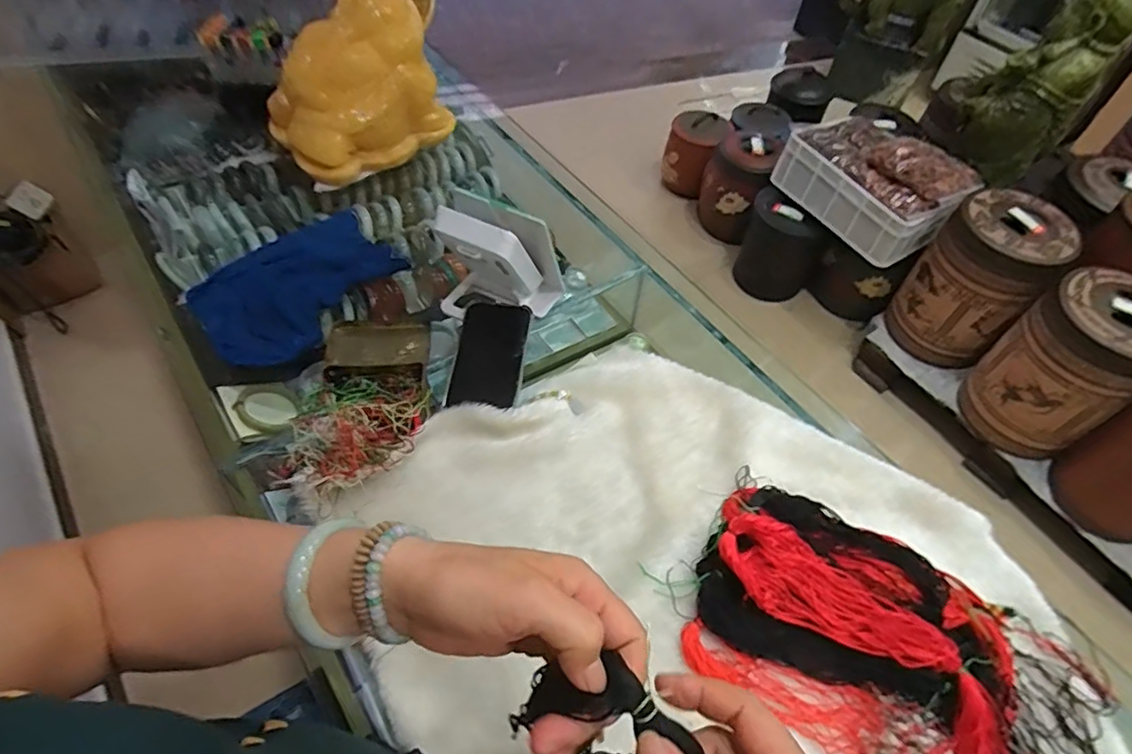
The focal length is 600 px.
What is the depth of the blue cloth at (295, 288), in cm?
74.3
